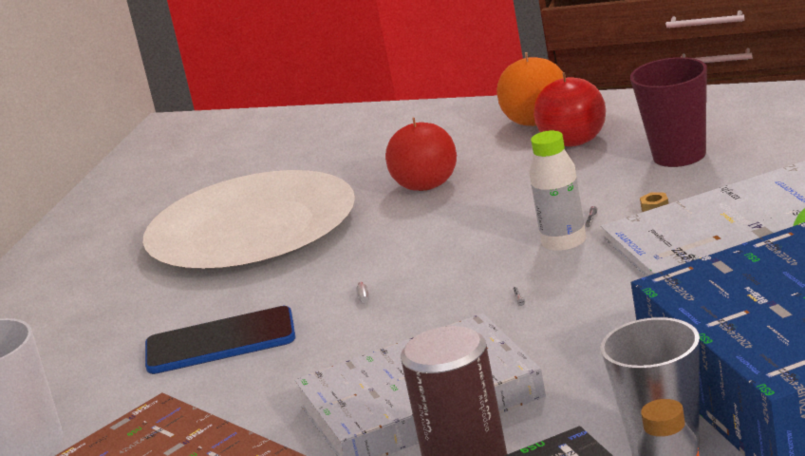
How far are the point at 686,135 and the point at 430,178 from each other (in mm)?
267

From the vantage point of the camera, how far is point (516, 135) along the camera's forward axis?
2.108 m

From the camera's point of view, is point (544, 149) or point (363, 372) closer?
point (363, 372)

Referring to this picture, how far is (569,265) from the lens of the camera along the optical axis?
5.914ft

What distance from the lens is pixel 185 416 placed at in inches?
64.96

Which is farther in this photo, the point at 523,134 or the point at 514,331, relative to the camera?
the point at 523,134

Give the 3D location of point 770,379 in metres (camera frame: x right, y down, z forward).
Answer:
(0.270, 0.111, 1.405)

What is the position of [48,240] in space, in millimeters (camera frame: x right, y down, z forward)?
(-386, 14, 2085)

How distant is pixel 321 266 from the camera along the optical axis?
190.1cm

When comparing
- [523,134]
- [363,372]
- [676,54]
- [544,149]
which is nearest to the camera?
[363,372]

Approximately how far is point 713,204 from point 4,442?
69.9cm

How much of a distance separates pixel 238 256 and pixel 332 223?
101mm

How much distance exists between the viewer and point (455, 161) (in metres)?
2.005

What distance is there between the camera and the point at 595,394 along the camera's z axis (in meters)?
1.584

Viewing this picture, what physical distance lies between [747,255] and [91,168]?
93.5 centimetres

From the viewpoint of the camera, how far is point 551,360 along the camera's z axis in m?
1.648

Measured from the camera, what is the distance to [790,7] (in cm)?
341.7
